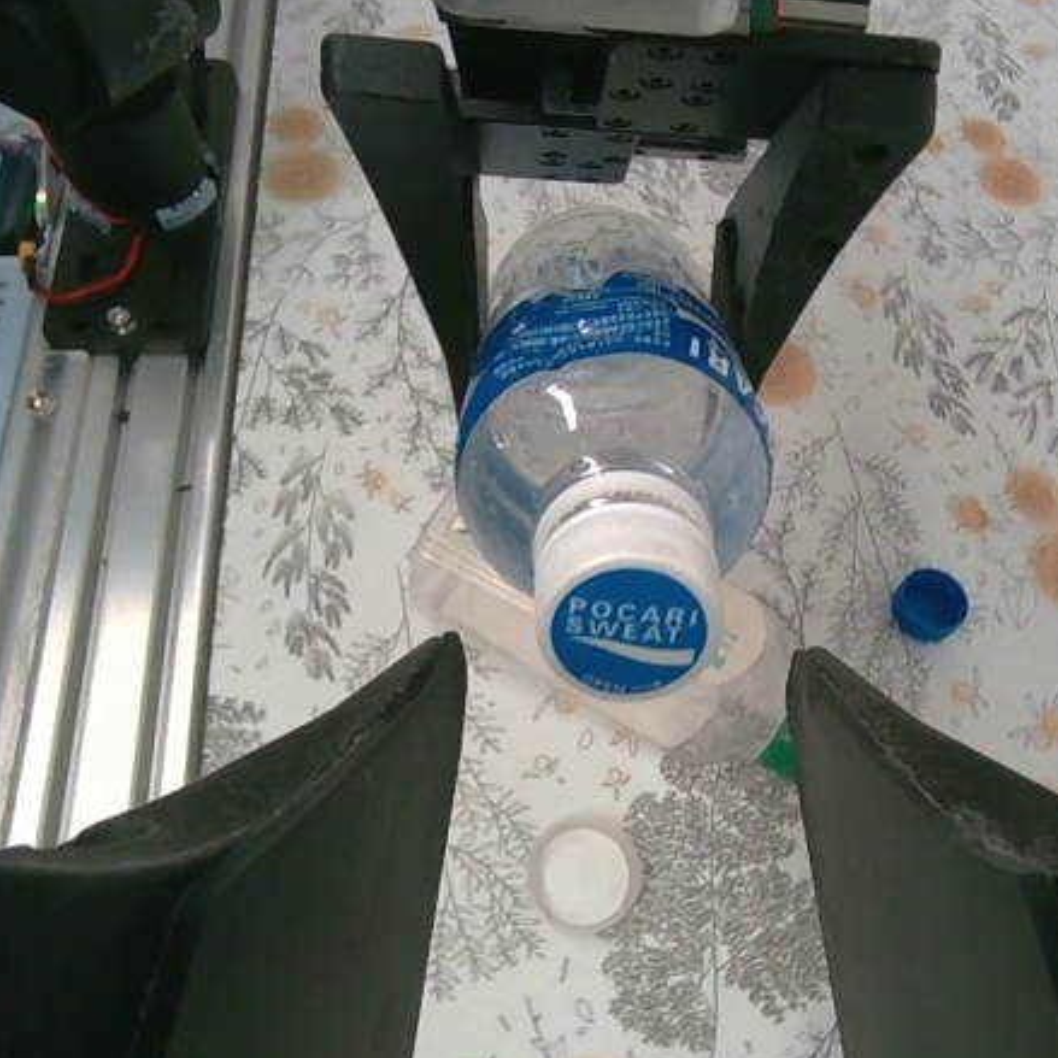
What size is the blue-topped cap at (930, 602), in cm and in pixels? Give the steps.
Physical size ≈ 3.3 cm
Edge pixels: (903, 630), (954, 579)
Apparent size = √((954 − 903)² + (630 − 579)²) = 72 px
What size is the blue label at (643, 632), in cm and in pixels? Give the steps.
Physical size ≈ 2.4 cm
Edge pixels: (550, 632), (707, 632)
Apparent size = 707 − 550 = 157 px
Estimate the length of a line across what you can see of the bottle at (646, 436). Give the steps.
Physical size ≈ 6.0 cm
Edge pixels: (467, 527), (750, 385)
Apparent size = √((750 − 467)² + (527 − 385)²) = 317 px
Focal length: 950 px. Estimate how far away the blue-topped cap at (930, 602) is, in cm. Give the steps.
Depth = focal length × physical size / apparent size = 950 × 3.3 / 72 = 43.5 cm
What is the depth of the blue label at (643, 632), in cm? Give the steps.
Depth = focal length × physical size / apparent size = 950 × 2.4 / 157 = 14.5 cm
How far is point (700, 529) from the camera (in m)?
0.153
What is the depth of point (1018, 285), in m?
0.524
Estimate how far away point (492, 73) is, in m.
0.201
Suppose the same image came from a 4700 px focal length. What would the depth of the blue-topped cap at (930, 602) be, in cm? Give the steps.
Depth = focal length × physical size / apparent size = 4700 × 3.3 / 72 = 215.4 cm
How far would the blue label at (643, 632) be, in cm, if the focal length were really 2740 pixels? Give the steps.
Depth = focal length × physical size / apparent size = 2740 × 2.4 / 157 = 41.9 cm
